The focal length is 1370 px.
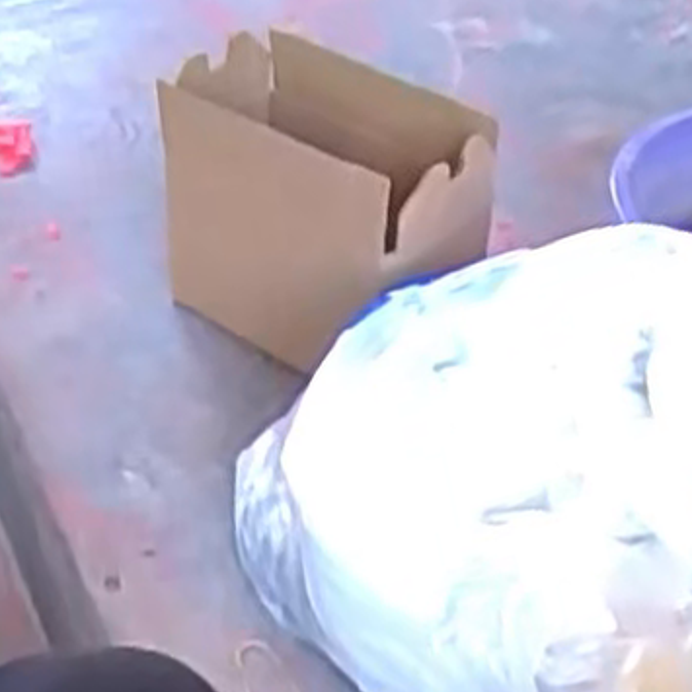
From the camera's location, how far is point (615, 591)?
662 mm

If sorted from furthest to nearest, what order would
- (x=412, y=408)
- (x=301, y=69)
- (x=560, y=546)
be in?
1. (x=301, y=69)
2. (x=412, y=408)
3. (x=560, y=546)

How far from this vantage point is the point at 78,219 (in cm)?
105.8

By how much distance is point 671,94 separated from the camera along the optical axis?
1235mm

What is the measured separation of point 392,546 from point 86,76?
691 millimetres

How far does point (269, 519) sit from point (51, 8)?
747mm

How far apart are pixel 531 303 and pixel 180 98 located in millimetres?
260

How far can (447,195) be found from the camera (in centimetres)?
82.9

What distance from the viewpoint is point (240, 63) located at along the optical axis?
3.054 feet

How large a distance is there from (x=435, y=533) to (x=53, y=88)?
69.2 centimetres

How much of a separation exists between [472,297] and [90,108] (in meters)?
0.529

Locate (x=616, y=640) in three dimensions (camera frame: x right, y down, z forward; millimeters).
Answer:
(122, 131, 643)

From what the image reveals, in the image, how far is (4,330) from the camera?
0.980 m

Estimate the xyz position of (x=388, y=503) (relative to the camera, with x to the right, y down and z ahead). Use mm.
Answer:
(22, 79, 711)

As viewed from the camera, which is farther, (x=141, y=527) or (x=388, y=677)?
(x=141, y=527)

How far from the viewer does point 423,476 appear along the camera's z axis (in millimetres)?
722

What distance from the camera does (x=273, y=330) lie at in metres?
0.942

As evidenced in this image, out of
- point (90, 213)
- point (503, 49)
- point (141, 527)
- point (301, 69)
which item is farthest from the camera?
point (503, 49)

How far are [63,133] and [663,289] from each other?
611 millimetres

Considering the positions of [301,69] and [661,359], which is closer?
[661,359]

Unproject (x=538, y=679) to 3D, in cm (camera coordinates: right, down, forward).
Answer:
(8.6, 14.8, 64.0)

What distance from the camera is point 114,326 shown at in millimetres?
975

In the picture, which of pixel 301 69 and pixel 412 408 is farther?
pixel 301 69
